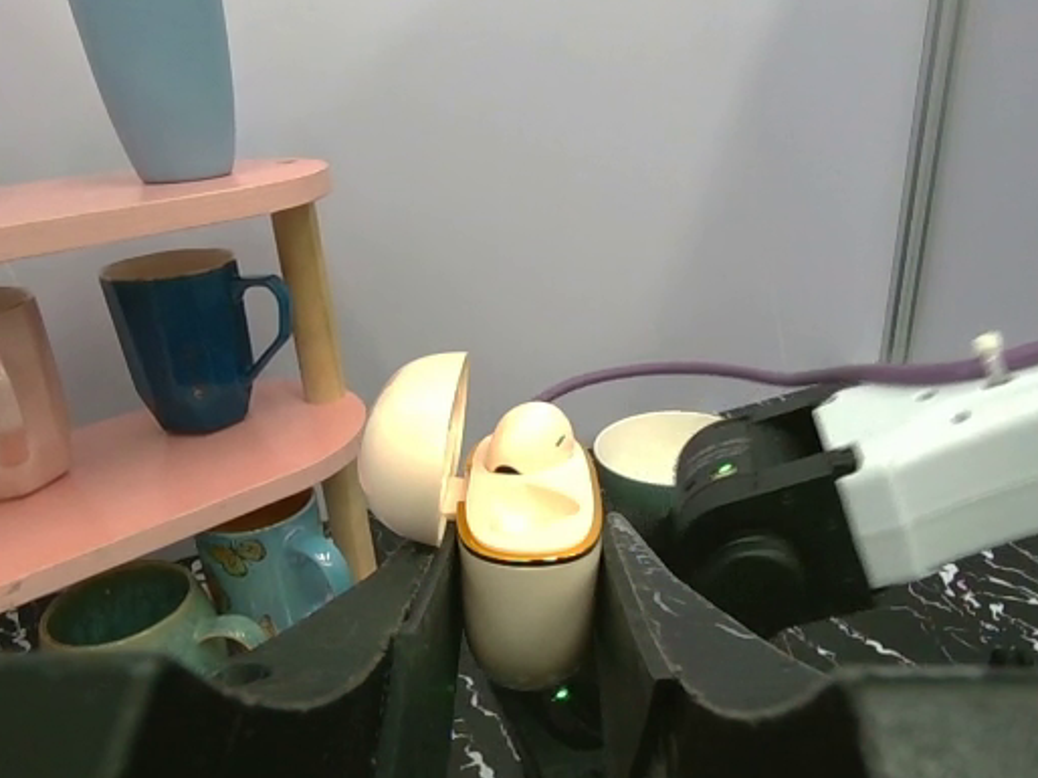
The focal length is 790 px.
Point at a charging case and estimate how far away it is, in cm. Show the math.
Location: (528, 530)
Endpoints: (400, 371), (588, 636)
Size in the image = sqrt((588 - 400)^2 + (636 - 371)^2) = 325 px
True size ≈ 5.1 cm
Depth = focal length * true size / size in the image = 790 * 5.1 / 325 = 12.4 cm
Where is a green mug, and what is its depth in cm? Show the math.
Location: (146, 605)
Endpoints: (55, 598), (261, 629)
Size in the image = sqrt((261 - 55)^2 + (629 - 598)^2) = 208 px
True size ≈ 13.6 cm
Depth = focal length * true size / size in the image = 790 * 13.6 / 208 = 51.7 cm
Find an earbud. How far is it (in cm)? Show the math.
Location: (532, 439)
Endpoints: (491, 438), (574, 438)
Size in the image = 574 - 491 = 83 px
True size ≈ 1.4 cm
Depth = focal length * true size / size in the image = 790 * 1.4 / 83 = 13.3 cm
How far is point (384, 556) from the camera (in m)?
0.721
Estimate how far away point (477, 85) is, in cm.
70.6
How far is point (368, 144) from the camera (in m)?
0.683
